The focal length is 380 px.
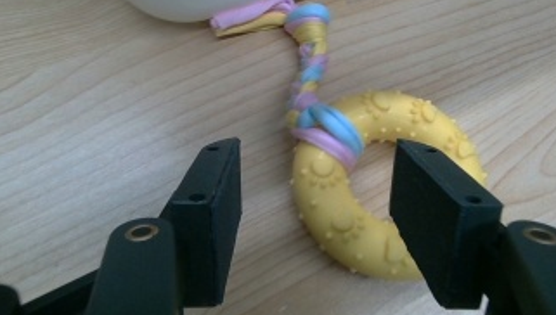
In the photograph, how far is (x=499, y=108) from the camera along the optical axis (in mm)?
164

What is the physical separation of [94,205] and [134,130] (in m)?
0.031

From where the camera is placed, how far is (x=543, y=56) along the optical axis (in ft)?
0.577

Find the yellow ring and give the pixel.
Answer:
[385, 177]

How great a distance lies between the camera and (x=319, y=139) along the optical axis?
0.413ft

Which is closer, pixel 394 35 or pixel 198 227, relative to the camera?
pixel 198 227

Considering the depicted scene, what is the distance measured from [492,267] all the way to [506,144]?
0.108m

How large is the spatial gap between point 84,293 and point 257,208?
0.078 m

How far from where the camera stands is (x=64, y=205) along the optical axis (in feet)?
0.441

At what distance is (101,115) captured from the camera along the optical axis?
147mm

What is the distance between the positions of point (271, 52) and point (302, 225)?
2.98 inches

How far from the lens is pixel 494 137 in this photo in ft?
0.521

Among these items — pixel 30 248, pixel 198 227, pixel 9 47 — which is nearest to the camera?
pixel 198 227

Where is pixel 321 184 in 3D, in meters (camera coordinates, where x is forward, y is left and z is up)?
(0.122, -0.014, -0.009)

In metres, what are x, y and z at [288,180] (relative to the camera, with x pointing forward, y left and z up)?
(0.144, -0.004, -0.009)

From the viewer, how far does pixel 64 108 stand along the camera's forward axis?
0.481ft

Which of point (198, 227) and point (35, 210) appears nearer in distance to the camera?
point (198, 227)

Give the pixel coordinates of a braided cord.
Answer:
[307,70]

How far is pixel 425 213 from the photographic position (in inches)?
3.27
